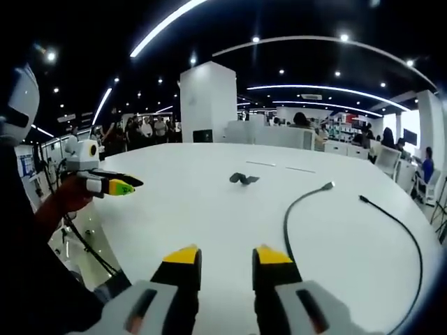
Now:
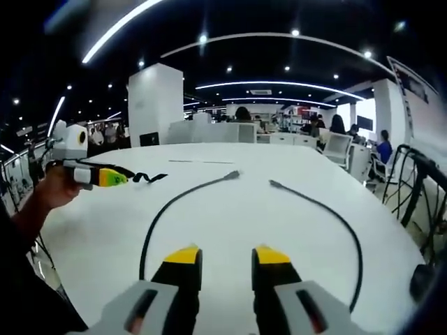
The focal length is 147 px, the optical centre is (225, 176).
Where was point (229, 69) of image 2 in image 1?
[281, 71]
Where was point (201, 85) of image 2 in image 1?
[253, 86]
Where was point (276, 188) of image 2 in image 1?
[364, 202]
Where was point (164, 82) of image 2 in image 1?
[217, 81]
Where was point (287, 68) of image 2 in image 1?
[337, 74]
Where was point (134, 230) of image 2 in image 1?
[265, 243]
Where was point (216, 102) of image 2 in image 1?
[267, 103]
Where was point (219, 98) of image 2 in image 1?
[270, 100]
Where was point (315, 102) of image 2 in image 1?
[363, 111]
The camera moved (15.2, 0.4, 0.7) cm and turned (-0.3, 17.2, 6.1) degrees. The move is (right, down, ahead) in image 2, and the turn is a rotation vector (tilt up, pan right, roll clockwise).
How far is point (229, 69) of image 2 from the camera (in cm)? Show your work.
Match in image 1: (281, 71)
Lens distortion: too large to triangulate
Estimated depth ≈ 354.0 cm
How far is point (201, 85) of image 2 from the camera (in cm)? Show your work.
Match in image 1: (253, 86)
Lens distortion: too large to triangulate
Estimated depth ≈ 475.4 cm
